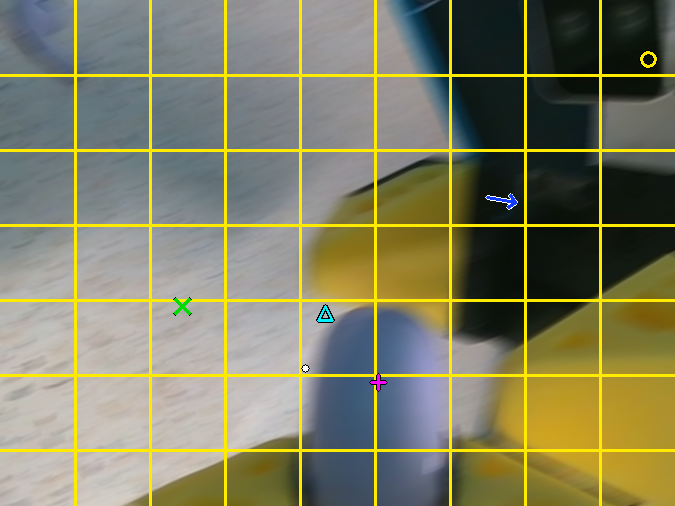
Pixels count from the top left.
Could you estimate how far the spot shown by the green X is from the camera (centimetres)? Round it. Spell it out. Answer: Twenty-four centimetres.
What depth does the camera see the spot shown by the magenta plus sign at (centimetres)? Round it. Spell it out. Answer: Seven centimetres.
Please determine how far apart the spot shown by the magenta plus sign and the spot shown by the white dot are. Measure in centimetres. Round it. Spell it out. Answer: Twenty-two centimetres.
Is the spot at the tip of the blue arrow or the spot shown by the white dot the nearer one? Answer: The spot at the tip of the blue arrow.
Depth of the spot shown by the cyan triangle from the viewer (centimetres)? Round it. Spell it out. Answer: Thirty-one centimetres.
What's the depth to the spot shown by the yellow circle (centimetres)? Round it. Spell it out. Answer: Thirteen centimetres.
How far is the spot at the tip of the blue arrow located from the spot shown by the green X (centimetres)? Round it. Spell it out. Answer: Fourteen centimetres.
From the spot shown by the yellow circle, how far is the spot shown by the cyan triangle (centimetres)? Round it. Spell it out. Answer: Twenty-one centimetres.
